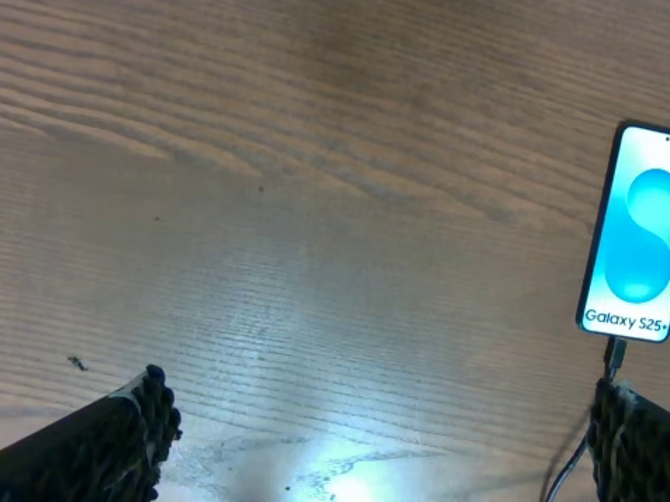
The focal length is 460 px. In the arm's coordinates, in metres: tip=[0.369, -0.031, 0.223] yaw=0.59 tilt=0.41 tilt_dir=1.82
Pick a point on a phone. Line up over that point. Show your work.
Phone: at (658, 169)
Where the gripper would land: (335, 275)
Offset right in the picture ≈ 0.237 m
Offset up in the picture ≈ 0.079 m
Picture right, in the arm's axes = (cos(yaw), sin(yaw)) = (cos(0.59), sin(0.59)) = (0.831, 0.556)
Picture up, in the arm's axes = (-sin(yaw), cos(yaw)) = (-0.556, 0.831)
Move = offset right × picture right + offset up × picture up = 0.237 × (0.831, 0.556) + 0.079 × (-0.556, 0.831) = (0.153, 0.197) m
Target = tip + move = (0.369, -0.031) + (0.153, 0.197) = (0.522, 0.166) m
Length of the move = √(0.153² + 0.197²) = 0.249 m
Lined up already (within 0.02 m)? 0.249 ≥ 0.02, so no
